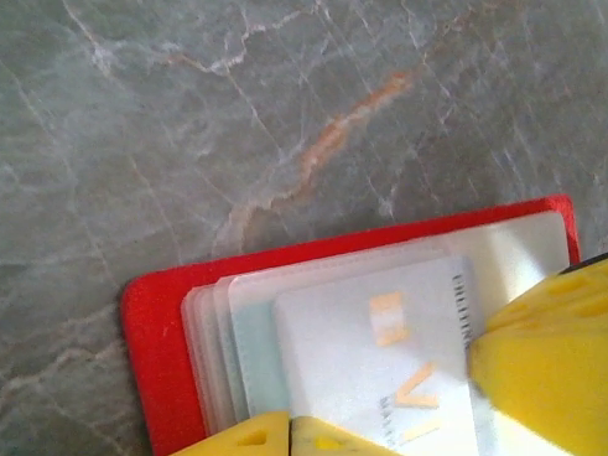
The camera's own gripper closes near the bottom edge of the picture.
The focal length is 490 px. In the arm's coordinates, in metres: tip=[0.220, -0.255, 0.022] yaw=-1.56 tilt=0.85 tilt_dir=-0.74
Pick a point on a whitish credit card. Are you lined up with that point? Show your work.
Whitish credit card: at (383, 362)
Where the gripper would land if it went straight down: (258, 433)
Error right in the image ≈ 0.023 m
Error up in the image ≈ 0.015 m
Image right, in the arm's axes = (cos(yaw), sin(yaw)) = (cos(-1.56), sin(-1.56)) = (0.011, -1.000)
Image up, in the arm's axes = (-sin(yaw), cos(yaw)) = (1.000, 0.011)
Move = error right × image right + error up × image up = 0.023 × (0.011, -1.000) + 0.015 × (1.000, 0.011) = (0.015, -0.023) m
Target = tip + move = (0.220, -0.255) + (0.015, -0.023) = (0.235, -0.278) m
Length of the move = √(0.015² + (-0.023)²) = 0.027 m
Lined up (within 0.02 m)? 0.027 ≥ 0.02, so no
